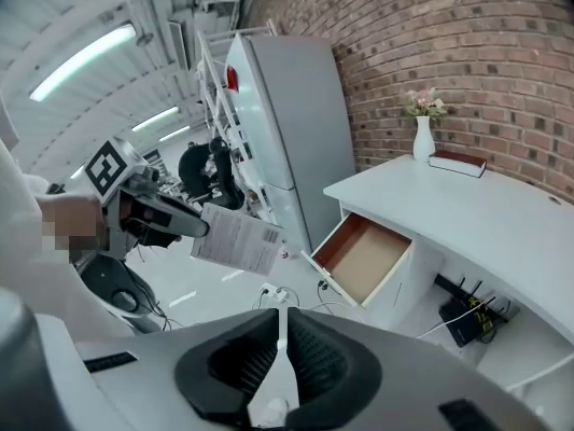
- gripper opening for the box seen at (238, 242): 11.6 cm
- the box seen at (238, 242) range from camera: 24.3 cm
- camera-to-open drawer seen at (365, 258) distance: 62.9 cm
